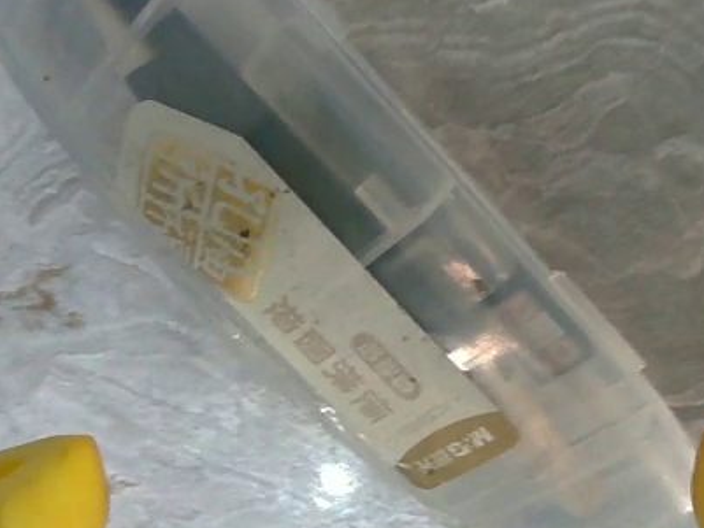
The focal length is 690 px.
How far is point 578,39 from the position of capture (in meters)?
0.091

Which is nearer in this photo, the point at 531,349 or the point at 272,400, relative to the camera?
the point at 531,349

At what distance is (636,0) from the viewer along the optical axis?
8.7 cm

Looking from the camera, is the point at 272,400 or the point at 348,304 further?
the point at 272,400

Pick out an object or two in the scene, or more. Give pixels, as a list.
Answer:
- clear plastic pen case (339, 260)

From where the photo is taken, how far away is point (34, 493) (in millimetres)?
83

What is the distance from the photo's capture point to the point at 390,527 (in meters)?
0.145

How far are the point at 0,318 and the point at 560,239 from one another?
0.117 metres

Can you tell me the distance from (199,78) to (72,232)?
51 millimetres

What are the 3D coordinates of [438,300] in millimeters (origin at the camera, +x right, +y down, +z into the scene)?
(13, 5, 102)

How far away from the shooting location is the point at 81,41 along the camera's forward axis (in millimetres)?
110

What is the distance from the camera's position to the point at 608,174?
99 mm

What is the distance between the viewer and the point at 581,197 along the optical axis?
0.333 ft

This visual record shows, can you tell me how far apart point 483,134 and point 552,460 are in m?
0.053

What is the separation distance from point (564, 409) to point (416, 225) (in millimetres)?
38

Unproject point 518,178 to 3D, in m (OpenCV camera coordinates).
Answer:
(0.026, -0.013, 0.103)

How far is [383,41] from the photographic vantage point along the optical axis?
10.0 cm
